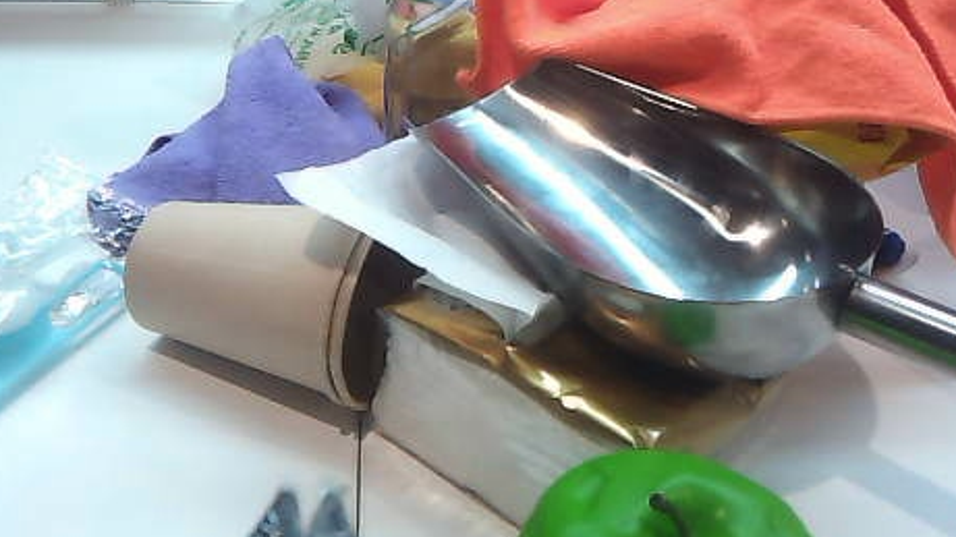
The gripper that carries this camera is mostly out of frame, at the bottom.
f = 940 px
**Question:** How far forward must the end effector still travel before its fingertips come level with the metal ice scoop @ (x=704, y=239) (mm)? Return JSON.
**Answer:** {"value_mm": 197}

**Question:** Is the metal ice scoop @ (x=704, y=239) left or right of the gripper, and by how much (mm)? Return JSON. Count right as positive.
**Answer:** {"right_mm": 108}

